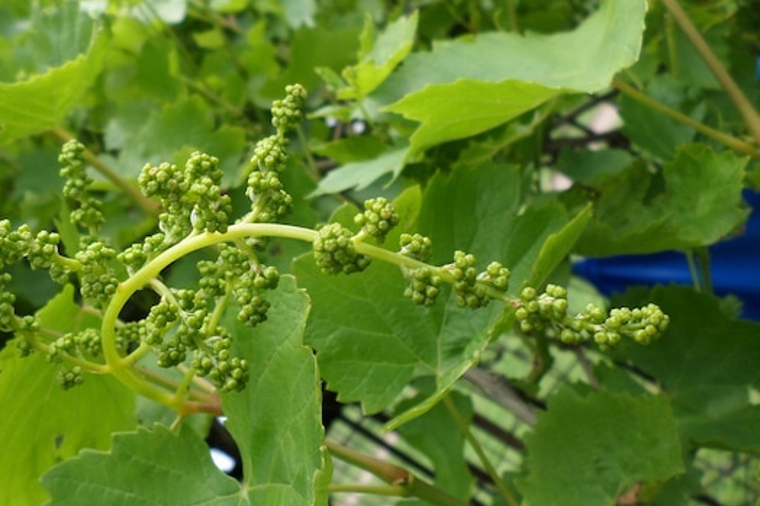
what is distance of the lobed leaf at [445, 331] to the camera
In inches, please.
11.7 inches

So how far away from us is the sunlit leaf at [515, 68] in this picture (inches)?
12.8 inches

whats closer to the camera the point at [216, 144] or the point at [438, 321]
the point at [438, 321]

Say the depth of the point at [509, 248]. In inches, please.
11.8 inches

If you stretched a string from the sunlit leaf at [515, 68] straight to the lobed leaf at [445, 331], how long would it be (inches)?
2.7 inches

